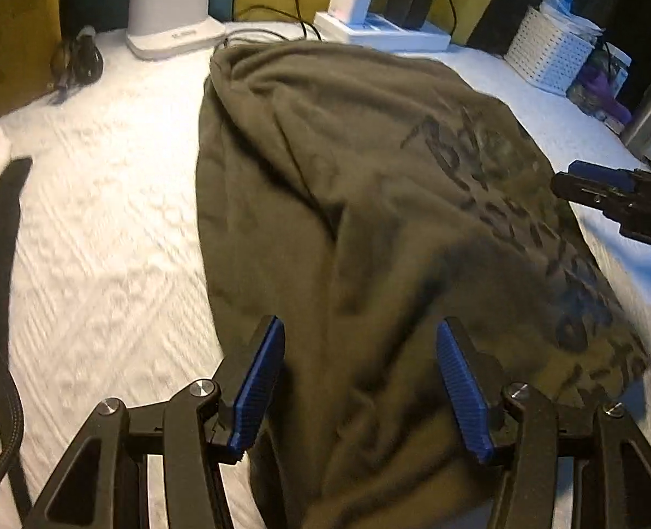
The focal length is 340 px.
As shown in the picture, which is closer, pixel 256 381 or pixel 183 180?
pixel 256 381

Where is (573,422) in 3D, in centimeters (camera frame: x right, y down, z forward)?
(6.1, 4.2, 6.2)

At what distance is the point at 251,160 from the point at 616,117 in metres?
0.624

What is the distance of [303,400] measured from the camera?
0.120 m

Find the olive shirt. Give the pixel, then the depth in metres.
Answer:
[363,184], 0.157 metres

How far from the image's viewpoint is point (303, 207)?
6.54 inches

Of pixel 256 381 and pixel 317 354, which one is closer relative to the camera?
pixel 256 381

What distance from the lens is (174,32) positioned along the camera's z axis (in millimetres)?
257

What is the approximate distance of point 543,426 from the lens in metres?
0.059

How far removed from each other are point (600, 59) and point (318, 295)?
24.80 inches

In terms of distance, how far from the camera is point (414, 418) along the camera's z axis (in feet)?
0.379

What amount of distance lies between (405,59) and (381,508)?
0.316 metres

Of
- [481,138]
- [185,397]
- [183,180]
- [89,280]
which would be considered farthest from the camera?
[481,138]

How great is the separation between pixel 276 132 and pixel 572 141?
1.237 feet

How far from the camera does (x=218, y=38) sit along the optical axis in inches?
10.56

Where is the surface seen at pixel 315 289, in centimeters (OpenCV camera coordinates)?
(-0.4, 1.1, 14.3)

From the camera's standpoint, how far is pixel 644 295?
0.208 meters

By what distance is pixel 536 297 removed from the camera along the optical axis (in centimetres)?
14.6
